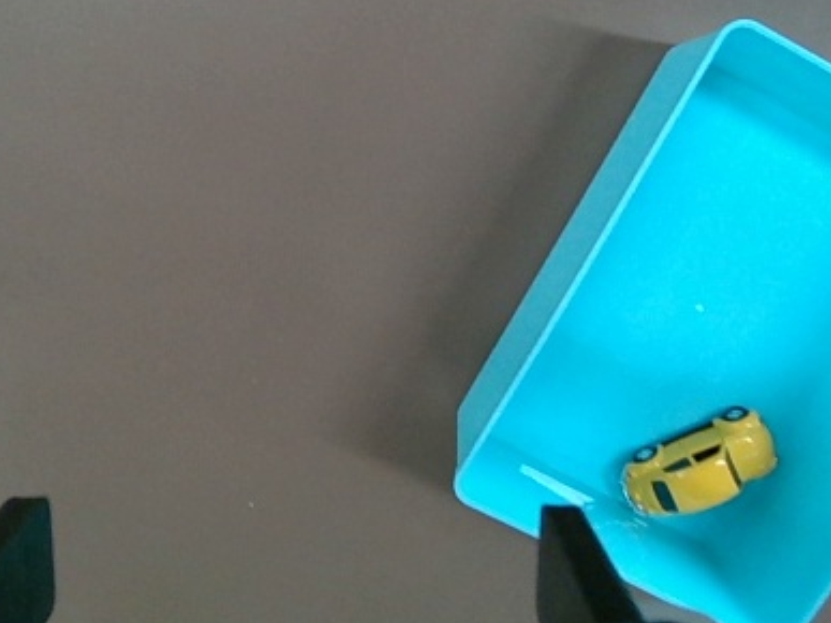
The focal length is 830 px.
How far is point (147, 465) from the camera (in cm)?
60.6
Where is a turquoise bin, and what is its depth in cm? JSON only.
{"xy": [784, 248], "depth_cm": 56.3}
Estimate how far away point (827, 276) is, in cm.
56.5
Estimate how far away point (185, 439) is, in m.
0.601
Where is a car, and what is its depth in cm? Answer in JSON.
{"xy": [698, 469], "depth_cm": 55.2}
